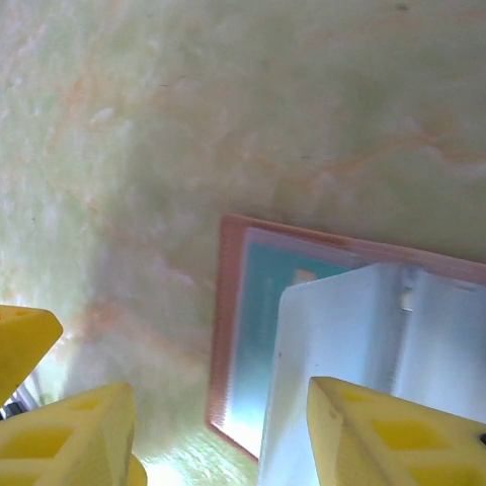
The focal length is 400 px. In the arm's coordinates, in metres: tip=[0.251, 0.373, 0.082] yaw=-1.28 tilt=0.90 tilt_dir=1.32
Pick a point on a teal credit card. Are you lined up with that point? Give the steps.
Teal credit card: pixel (273, 268)
Spot straight below the gripper: (270, 377)
Error right in the picture ~ -0.029 m
Error up in the picture ~ 0.024 m
Picture right, in the arm's axes = (cos(yaw), sin(yaw)) = (cos(-1.28), sin(-1.28)) = (0.287, -0.958)
Picture up, in the arm's axes = (-sin(yaw), cos(yaw)) = (0.958, 0.287)
Move = error right * picture right + error up * picture up = -0.029 * (0.287, -0.958) + 0.024 * (0.958, 0.287) = (0.015, 0.035) m
Target = tip + move = (0.251, 0.373) + (0.015, 0.035) = (0.266, 0.408) m
Distance to move = sqrt(0.015**2 + 0.035**2) = 0.038 m
Lined up (within 0.02 m)? 0.038 >= 0.02, so no
